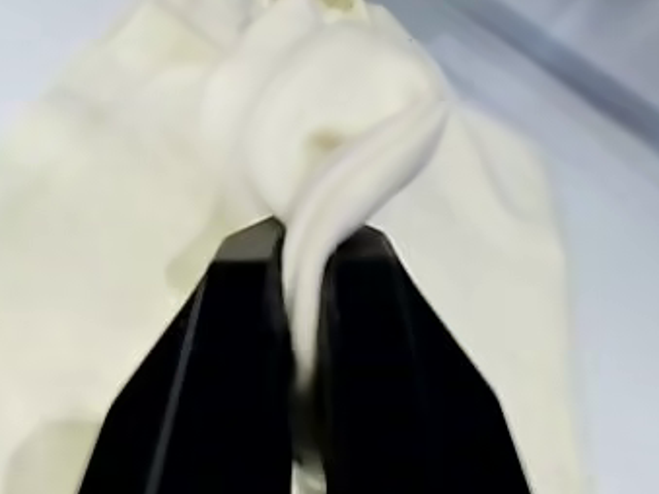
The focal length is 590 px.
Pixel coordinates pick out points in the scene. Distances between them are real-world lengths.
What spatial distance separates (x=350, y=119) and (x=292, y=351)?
0.123 ft

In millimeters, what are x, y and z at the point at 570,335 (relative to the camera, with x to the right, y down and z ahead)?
(107, 39, 259)

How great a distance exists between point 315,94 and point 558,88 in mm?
417

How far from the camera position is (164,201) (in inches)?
7.52

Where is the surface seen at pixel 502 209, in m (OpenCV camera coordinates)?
(0.087, -0.019, 0.290)

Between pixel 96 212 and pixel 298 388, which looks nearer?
pixel 298 388

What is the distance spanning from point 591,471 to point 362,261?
0.639ft

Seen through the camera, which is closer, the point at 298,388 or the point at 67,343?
the point at 298,388

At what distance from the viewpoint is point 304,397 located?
0.239 ft

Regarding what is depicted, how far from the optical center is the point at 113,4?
259mm

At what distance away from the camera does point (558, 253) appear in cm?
29.4

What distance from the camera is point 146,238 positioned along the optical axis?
0.181 meters

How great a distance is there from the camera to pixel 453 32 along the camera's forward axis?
1.389 ft

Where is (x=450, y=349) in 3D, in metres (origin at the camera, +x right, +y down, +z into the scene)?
(0.014, 0.012, 0.067)

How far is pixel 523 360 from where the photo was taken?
228 mm

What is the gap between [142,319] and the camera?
0.165 metres

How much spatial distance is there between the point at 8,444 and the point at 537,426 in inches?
6.61

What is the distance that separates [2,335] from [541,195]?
27.2 centimetres

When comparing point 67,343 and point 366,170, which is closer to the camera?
point 366,170

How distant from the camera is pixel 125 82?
0.221m

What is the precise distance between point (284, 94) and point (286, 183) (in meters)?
0.018
